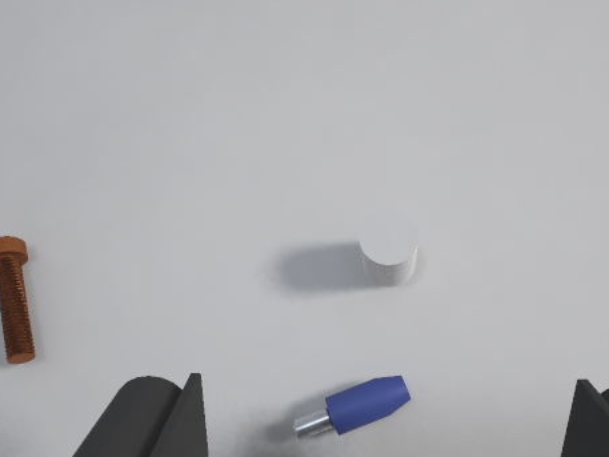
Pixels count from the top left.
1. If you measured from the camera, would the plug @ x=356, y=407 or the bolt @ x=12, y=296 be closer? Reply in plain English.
the plug
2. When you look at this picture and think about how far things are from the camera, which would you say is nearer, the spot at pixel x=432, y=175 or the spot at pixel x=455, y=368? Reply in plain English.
That would be the spot at pixel x=455, y=368.
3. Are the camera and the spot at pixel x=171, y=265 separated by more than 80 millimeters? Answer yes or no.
Yes.
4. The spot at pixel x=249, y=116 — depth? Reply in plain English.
It's about 184 millimeters away.
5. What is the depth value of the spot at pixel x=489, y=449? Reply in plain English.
Somewhere near 126 millimeters.
